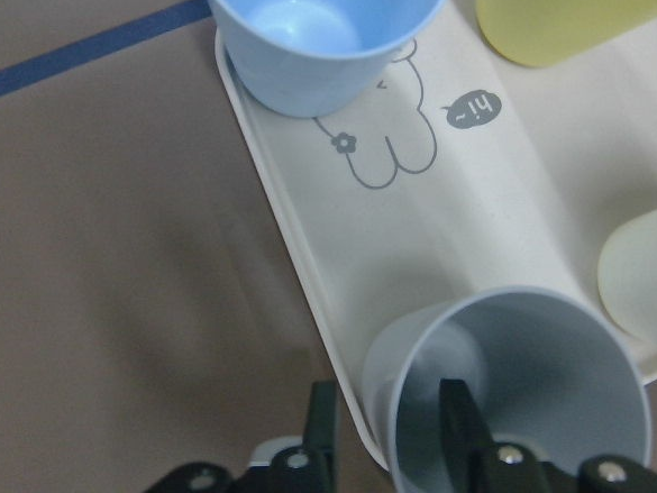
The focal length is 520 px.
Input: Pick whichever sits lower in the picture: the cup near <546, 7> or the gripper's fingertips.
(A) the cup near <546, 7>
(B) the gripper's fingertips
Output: (B)
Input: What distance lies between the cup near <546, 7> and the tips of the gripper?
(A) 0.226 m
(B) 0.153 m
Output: (B)
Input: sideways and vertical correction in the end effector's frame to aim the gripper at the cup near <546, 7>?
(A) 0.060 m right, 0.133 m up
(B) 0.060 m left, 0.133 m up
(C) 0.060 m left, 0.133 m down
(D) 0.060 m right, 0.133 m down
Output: (A)
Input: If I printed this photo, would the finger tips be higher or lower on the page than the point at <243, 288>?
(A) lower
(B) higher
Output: (A)
